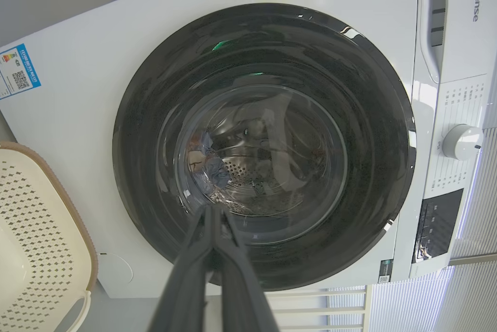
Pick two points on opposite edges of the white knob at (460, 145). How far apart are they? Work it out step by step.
True size ≈ 5.0 cm
Opposite edges: (457, 159), (467, 125)
Apparent size = √((467 − 457)² + (159 − 125)²) = 35 px
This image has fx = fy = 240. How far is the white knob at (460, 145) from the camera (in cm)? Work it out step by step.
Distance from the camera = focal length × true size ÷ apparent size = 240 × 5.0 ÷ 35 = 34.3 cm
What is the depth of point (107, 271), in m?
0.544
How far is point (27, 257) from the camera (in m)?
0.420
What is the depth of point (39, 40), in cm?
35.4
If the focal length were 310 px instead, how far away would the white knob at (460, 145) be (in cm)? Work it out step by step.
Distance from the camera = focal length × true size ÷ apparent size = 310 × 5.0 ÷ 35 = 44.3 cm
